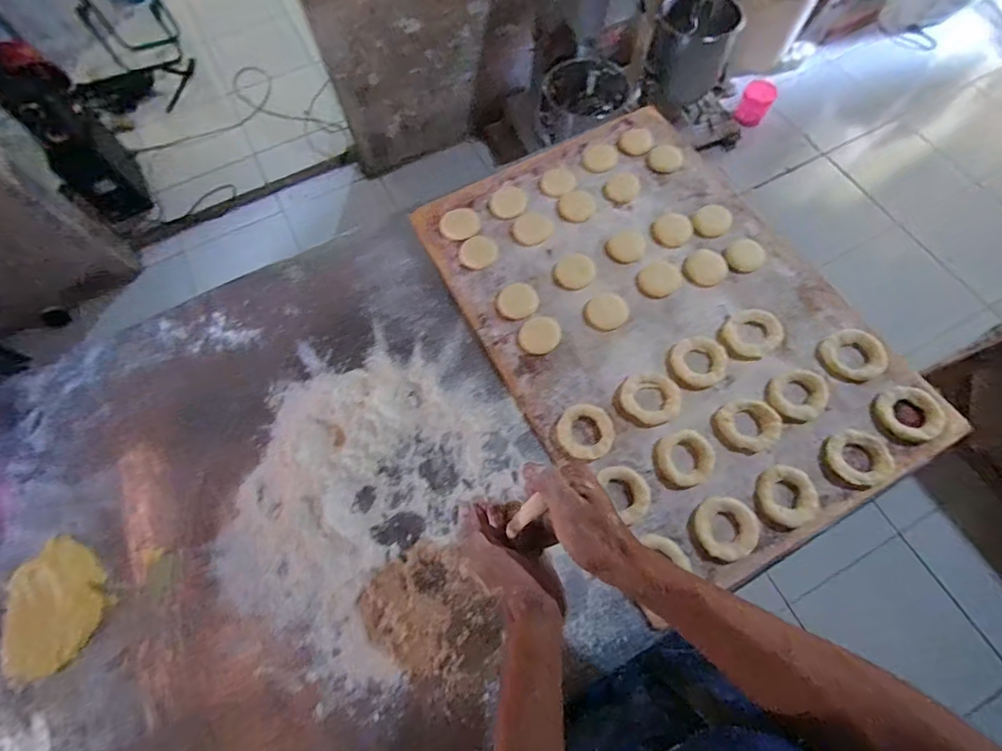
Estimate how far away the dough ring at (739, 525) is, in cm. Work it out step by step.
Endpoints: (692, 530), (761, 530)
Actual span ≈ 7.1 cm
Span in pixels = 761 - 692 = 69 px
Focal length ≈ 470 px
Depth = focal length × actual span / span in pixels = 470 × 7.1 / 69 = 48.4 cm
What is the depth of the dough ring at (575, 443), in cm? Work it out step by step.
Endpoints: (554, 432), (615, 432)
Actual span ≈ 6.9 cm
Span in pixels = 615 - 554 = 61 px
Depth = focal length × actual span / span in pixels = 470 × 6.9 / 61 = 53.2 cm
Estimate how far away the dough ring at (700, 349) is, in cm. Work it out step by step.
Endpoints: (667, 362), (727, 362)
Actual span ≈ 7.1 cm
Span in pixels = 727 - 667 = 60 px
Depth = focal length × actual span / span in pixels = 470 × 7.1 / 60 = 55.6 cm
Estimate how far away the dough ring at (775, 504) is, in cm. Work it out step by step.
Endpoints: (755, 497), (819, 497)
Actual span ≈ 6.7 cm
Span in pixels = 819 - 755 = 64 px
Depth = focal length × actual span / span in pixels = 470 × 6.7 / 64 = 49.2 cm
